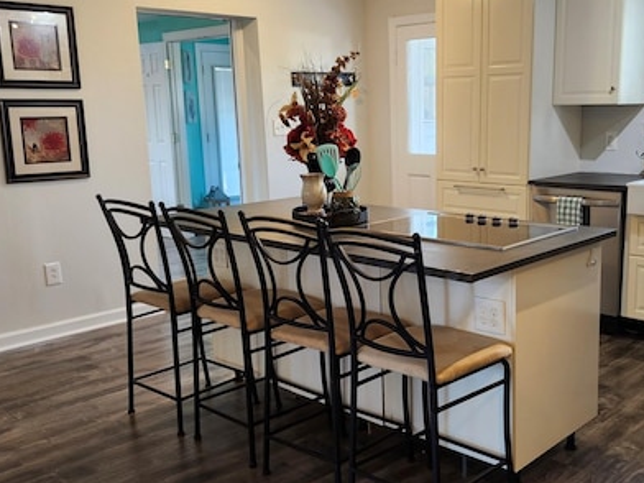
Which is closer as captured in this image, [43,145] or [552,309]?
[552,309]

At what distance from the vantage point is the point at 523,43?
4246 mm

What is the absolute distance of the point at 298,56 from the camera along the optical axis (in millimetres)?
5586

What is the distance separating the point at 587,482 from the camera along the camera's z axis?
8.18 feet

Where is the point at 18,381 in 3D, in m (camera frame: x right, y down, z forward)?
(-1.59, 0.75, 3.89)

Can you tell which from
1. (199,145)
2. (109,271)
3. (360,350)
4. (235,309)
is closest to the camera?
(360,350)

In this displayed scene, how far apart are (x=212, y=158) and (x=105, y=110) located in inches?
118

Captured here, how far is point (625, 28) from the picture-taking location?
4.04m

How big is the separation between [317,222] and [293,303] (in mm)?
678

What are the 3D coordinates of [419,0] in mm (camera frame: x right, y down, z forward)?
(794, -1942, 5574)

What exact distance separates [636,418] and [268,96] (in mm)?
3602

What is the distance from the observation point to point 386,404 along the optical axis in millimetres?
2845

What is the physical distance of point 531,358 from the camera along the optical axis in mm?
2383

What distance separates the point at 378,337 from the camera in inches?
95.9

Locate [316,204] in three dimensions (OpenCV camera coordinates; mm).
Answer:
(-21, -170, 3229)

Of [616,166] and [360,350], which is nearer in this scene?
[360,350]

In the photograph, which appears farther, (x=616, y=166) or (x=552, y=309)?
(x=616, y=166)

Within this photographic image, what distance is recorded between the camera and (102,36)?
459cm

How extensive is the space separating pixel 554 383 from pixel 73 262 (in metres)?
3.24

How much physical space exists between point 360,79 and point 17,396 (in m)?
3.75

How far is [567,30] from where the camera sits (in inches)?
169

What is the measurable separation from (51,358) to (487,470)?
278cm

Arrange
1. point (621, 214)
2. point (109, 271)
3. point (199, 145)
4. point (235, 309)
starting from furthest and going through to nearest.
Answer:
1. point (199, 145)
2. point (109, 271)
3. point (621, 214)
4. point (235, 309)
